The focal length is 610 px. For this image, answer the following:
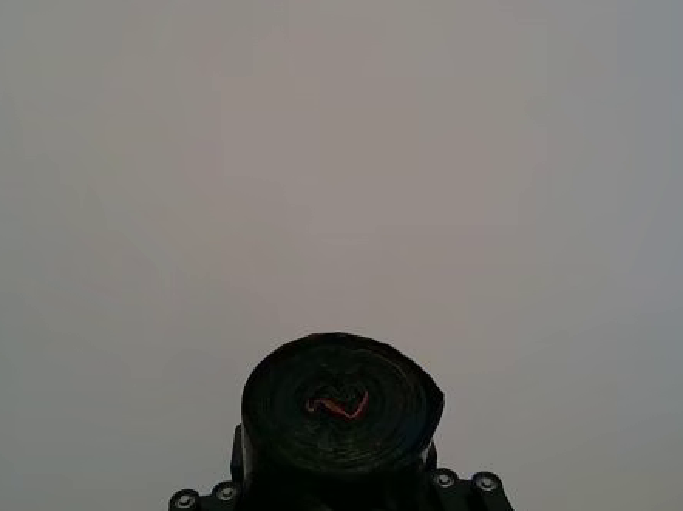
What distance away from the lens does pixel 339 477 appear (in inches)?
4.61

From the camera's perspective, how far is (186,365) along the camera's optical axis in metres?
0.40

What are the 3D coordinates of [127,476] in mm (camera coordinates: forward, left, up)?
(395, 141, -146)

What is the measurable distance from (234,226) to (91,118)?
0.11 m

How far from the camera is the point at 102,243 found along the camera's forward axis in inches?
15.22

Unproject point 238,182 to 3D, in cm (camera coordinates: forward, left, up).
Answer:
(39.2, 6.7, 4.7)

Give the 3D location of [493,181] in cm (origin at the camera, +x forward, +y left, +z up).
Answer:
(40.3, -10.0, 4.9)

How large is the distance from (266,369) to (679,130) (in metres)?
0.38

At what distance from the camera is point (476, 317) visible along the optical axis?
0.41 m

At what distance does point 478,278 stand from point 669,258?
13.1cm

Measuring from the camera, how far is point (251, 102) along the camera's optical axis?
388 millimetres

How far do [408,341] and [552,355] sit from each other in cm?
9.8

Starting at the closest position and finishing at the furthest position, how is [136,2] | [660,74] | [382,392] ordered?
1. [382,392]
2. [136,2]
3. [660,74]

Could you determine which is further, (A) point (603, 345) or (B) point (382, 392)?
(A) point (603, 345)

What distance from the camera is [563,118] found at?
1.316ft

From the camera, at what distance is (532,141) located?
1.318ft

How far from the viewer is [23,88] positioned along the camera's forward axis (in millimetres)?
378

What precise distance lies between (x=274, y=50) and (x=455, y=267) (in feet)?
0.60

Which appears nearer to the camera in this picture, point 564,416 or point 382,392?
point 382,392

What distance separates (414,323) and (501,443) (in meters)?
0.10

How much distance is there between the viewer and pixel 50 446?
389mm

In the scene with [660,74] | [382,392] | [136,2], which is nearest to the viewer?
[382,392]
